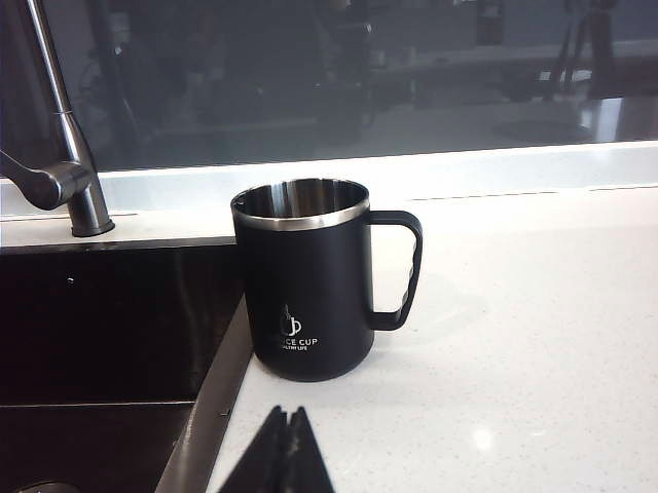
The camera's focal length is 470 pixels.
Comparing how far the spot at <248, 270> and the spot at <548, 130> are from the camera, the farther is the spot at <548, 130>.
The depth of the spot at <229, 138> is 60.1 cm.
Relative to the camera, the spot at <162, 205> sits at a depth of 62.1 cm.
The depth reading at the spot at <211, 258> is 48.1 cm.
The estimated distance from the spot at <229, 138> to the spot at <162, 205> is 12.8 cm.
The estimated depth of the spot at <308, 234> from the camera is 22.6 cm.
